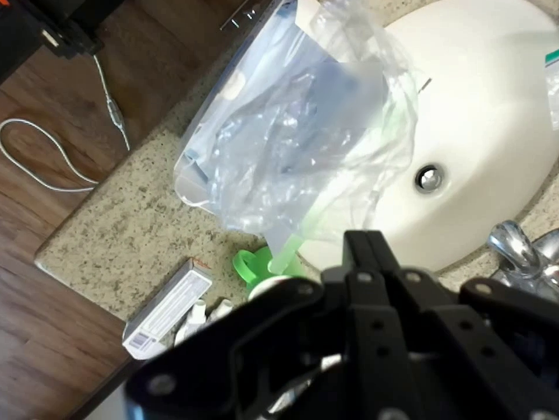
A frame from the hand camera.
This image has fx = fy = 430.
Give a pixel on the smooth off-white sink, and its distance along the optical axis in mm.
Answer: 479,104, 545 millimetres
